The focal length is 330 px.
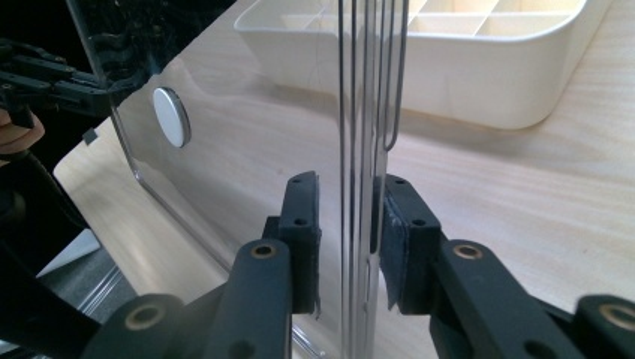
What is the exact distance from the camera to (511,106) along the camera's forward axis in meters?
0.202

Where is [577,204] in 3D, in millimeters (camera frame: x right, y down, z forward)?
(143, 14, 178)

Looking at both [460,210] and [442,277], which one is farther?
[460,210]

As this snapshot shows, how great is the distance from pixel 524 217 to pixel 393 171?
8.8 cm

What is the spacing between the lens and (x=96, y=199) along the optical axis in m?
0.390

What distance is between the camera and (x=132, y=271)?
28.6 cm

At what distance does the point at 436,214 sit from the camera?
0.206m

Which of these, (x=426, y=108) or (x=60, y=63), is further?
(x=60, y=63)

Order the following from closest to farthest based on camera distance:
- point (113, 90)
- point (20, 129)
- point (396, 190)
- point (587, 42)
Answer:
point (396, 190) < point (587, 42) < point (113, 90) < point (20, 129)

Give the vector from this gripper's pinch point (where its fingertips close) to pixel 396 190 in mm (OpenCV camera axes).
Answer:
(13, -3, -21)

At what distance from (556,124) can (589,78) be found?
4.7 centimetres

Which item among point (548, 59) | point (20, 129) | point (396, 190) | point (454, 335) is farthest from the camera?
point (20, 129)

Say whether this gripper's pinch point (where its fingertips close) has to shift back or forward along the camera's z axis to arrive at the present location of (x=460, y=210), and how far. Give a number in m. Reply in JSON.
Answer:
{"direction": "forward", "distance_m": 0.089}

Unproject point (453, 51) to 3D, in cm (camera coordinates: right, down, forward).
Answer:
(8.0, -7.5, 19.0)

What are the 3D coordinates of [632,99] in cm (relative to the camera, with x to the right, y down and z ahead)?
(19.7, -5.0, 20.2)

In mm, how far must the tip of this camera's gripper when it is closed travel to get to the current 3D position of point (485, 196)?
130

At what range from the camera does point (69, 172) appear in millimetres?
470

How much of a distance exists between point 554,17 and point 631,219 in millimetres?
130

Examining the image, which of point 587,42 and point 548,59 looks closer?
point 548,59

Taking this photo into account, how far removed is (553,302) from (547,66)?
0.404 feet

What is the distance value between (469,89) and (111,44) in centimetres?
25.6

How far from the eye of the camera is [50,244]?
127.2cm

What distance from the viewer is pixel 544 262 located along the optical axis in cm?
16.7

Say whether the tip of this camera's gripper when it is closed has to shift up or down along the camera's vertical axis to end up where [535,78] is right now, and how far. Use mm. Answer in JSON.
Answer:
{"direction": "up", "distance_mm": 63}

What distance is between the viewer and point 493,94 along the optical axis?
0.656 ft

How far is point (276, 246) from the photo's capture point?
2.80 inches

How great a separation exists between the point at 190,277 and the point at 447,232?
0.193m
